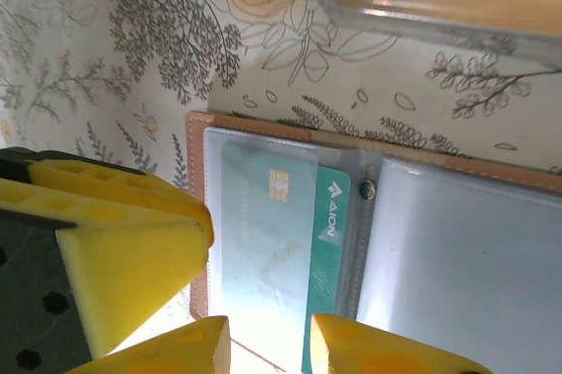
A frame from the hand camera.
- I'd like the distance from the camera to the holder near 470,256. Measure in cm.
= 11.2
- In the approach direction, what's the distance between the fingertips and the blue-teal card near 277,237, in cm?
= 5.0
- pointing at the holder near 470,256: required horizontal and vertical move
Measure in cm. Positive means right and down.
= (5.9, -0.6)
- If I wanted my jaws lined up with the blue-teal card near 277,237, how far would I slide sideways, in cm? Use signs: + is right.
= 0.3
